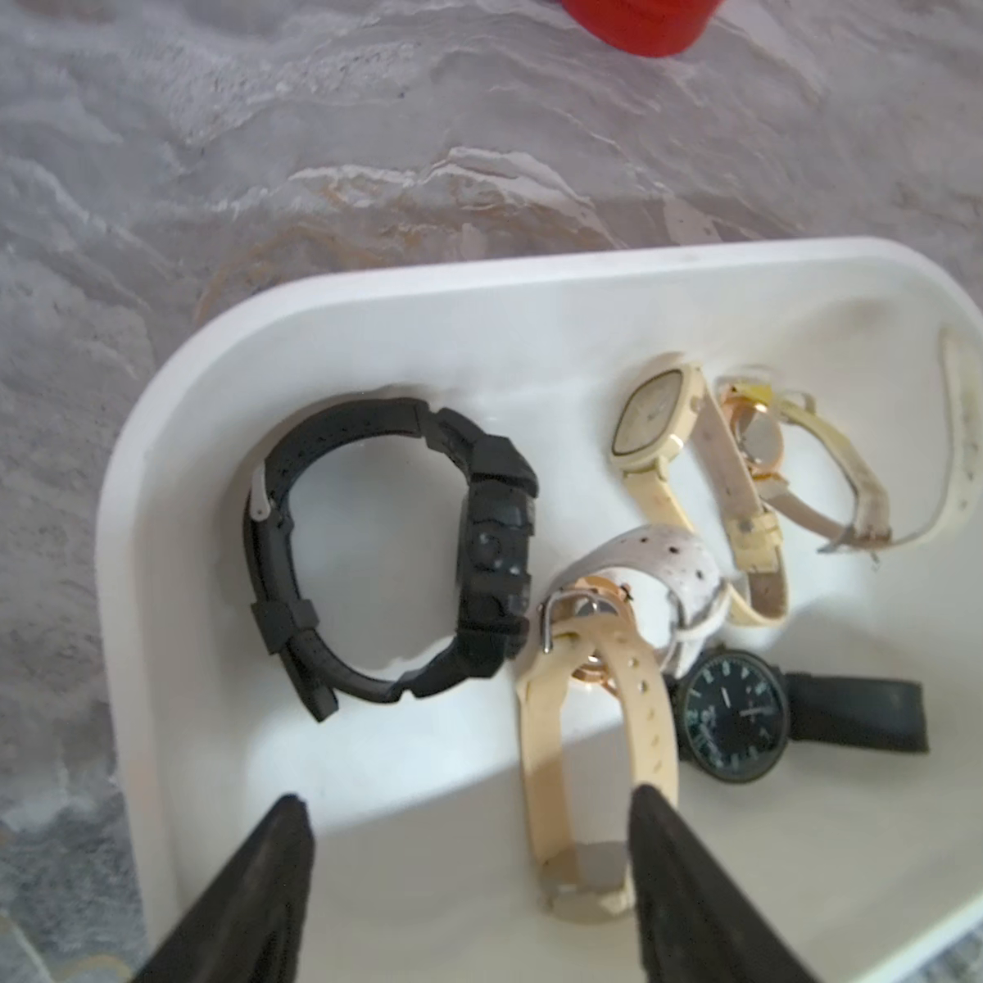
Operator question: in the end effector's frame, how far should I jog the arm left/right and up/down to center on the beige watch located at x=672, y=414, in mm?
61 to the right and 35 up
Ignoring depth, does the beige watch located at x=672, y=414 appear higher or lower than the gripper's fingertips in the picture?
higher
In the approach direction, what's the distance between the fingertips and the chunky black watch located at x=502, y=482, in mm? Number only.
56
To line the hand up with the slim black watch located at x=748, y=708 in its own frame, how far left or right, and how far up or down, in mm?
91 to the right and 49 down
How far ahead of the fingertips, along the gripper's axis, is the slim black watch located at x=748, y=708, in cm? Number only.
7.0
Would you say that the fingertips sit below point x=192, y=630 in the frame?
yes
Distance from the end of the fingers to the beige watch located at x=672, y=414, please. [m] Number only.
0.120
